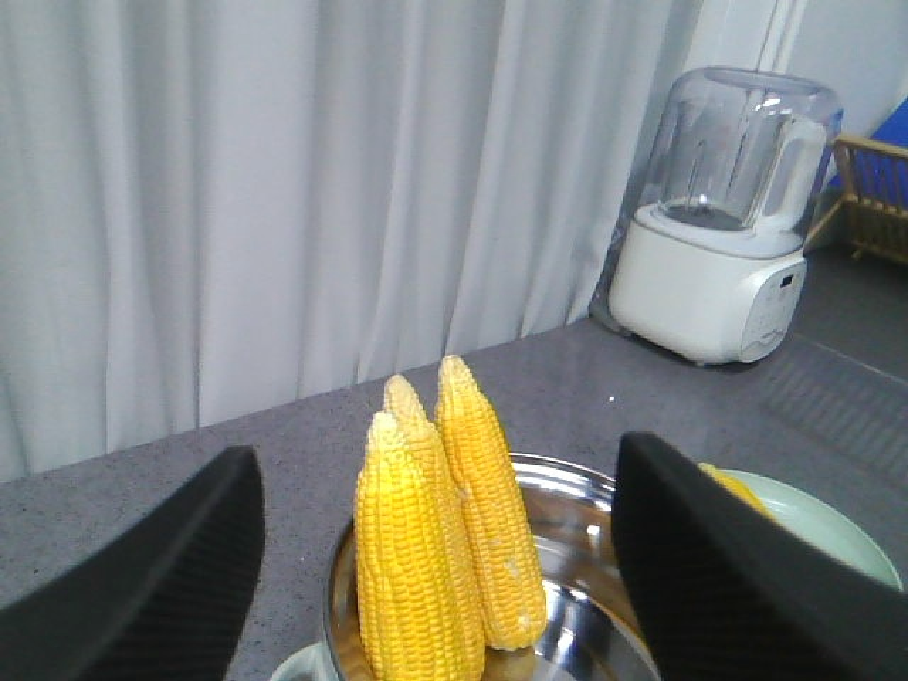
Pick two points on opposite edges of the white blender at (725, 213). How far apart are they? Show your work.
Actual span ≈ 21.2 cm
Edge pixels: (644, 188), (803, 237)
Apparent span = √((803 − 644)² + (237 − 188)²) = 166 px
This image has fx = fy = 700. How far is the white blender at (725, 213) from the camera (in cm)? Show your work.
Depth = focal length × actual span / apparent span = 700 × 21.2 / 166 = 89.4 cm
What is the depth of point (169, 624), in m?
0.079
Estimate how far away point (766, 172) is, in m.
0.897
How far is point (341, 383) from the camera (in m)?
0.790
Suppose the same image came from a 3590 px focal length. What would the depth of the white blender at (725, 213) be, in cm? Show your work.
Depth = focal length × actual span / apparent span = 3590 × 21.2 / 166 = 458.5 cm
